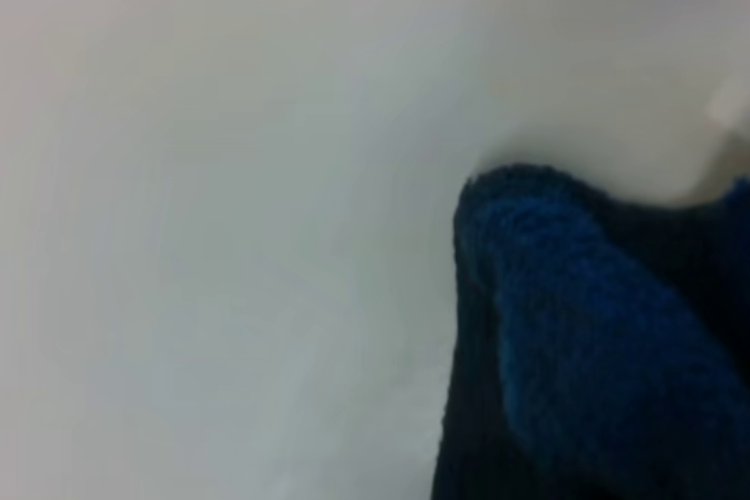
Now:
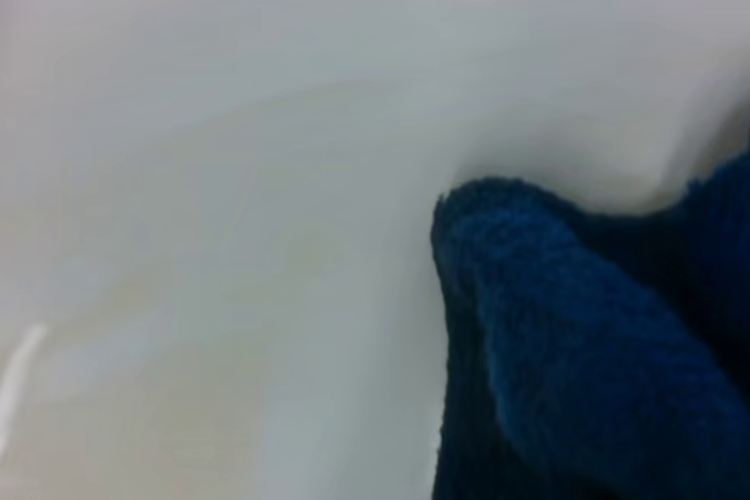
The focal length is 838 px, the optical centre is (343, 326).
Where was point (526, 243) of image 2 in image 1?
moved
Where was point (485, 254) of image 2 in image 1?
moved
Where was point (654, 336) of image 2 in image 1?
moved
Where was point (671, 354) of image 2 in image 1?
moved
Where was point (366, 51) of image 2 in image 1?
out of view
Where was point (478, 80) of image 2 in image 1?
out of view
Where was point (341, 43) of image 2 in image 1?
out of view
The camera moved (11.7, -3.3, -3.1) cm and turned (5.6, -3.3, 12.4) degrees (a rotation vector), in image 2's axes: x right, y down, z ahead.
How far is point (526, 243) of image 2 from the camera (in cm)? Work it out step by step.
In image 1: it moved, so can't triangulate
Depth by eye ~ 13.0 cm
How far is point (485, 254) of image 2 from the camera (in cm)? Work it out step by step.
In image 1: it moved, so can't triangulate
Depth by eye ~ 13.3 cm
